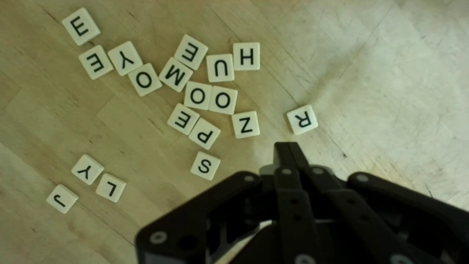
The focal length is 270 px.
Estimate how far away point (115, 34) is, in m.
0.191
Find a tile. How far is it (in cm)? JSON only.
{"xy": [78, 23], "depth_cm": 18.6}
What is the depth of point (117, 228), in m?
0.228
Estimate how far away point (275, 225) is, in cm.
9.3
